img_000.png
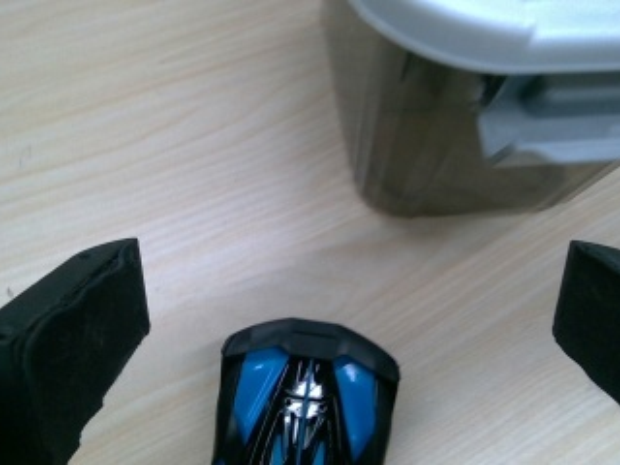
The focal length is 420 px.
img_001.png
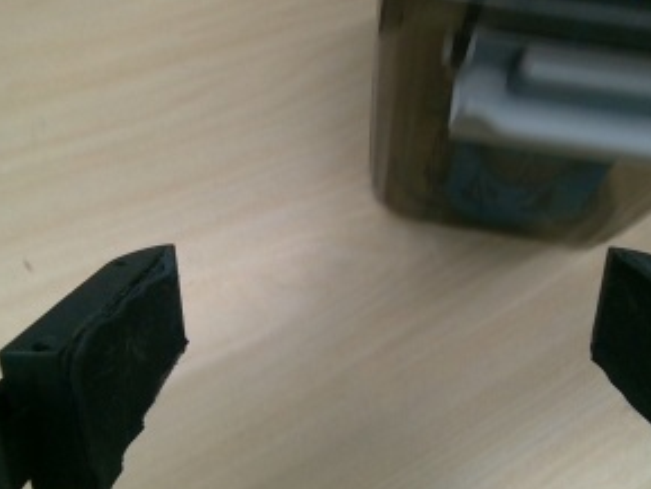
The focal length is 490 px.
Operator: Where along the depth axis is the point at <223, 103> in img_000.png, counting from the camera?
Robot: 0.258 m
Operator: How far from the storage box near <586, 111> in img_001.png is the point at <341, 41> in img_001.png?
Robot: 0.184 m
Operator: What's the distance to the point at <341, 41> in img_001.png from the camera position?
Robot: 0.285 m
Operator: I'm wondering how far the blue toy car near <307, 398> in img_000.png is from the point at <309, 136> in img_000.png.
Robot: 0.152 m
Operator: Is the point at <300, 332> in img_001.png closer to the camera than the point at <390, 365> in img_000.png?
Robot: No
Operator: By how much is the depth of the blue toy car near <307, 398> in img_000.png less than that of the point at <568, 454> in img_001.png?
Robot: 0.027 m
